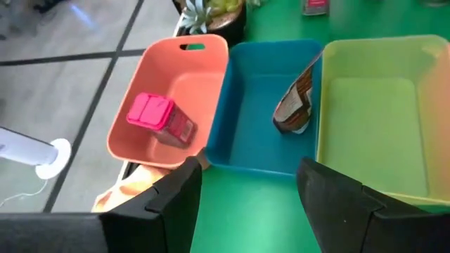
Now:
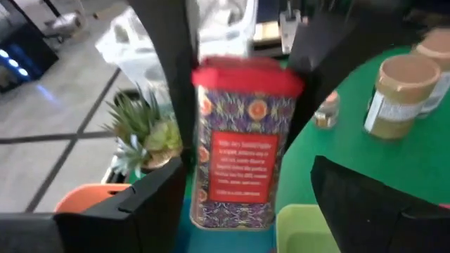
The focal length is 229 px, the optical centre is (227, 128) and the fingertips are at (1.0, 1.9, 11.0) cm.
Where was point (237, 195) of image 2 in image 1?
out of view
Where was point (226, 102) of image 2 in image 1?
out of view
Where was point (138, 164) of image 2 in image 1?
[203, 23]
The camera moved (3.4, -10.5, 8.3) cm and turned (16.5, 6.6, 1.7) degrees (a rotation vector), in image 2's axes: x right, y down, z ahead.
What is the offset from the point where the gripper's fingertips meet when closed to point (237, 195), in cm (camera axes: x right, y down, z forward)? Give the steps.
In image 1: out of view, so can't triangulate
Depth by eye: about 11.0 cm
Right of the camera = (x - centre x) * depth / focal length = (237 - 227) * 11.0 / 229 = 0.5 cm
Down from the camera = (y - centre y) * depth / focal length = (195 - 128) * 11.0 / 229 = 3.2 cm
From the fingertips = (right, down, depth) - fingertips = (0.5, 3.2, 11.0) - (1.0, 1.9, 11.0) = (-0.5, 1.3, 0.0) cm
Is that point where the fingertips would close? maybe
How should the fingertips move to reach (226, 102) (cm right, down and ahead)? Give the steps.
In image 1: out of view, so can't triangulate
Depth by eye: about 9.3 cm
Right of the camera = (x - centre x) * depth / focal length = (226 - 227) * 9.3 / 229 = 0.0 cm
Down from the camera = (y - centre y) * depth / focal length = (102 - 128) * 9.3 / 229 = -1.1 cm
From the fingertips = (right, down, depth) - fingertips = (0.0, -1.1, 9.3) - (1.0, 1.9, 11.0) = (-1.0, -3.0, -1.7) cm
Is that point where the fingertips would close? no
